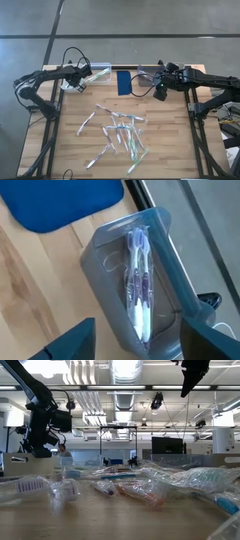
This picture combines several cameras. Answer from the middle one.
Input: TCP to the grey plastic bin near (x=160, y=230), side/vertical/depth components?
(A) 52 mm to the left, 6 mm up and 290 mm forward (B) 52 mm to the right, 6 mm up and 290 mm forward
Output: (B)
